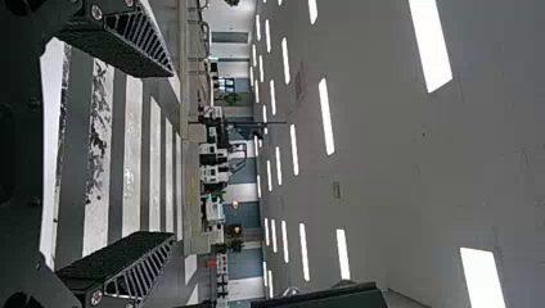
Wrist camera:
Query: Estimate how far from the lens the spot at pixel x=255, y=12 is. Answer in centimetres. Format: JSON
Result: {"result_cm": 1116.9}
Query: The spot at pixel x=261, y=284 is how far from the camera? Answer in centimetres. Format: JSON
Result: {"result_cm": 1310.7}
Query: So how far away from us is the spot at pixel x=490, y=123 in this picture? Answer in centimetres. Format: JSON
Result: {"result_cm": 170.4}
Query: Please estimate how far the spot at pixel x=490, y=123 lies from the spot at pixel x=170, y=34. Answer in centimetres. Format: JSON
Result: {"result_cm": 563.8}
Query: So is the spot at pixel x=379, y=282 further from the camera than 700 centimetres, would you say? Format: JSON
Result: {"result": false}
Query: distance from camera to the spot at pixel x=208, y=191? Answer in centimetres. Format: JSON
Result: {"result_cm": 985.1}
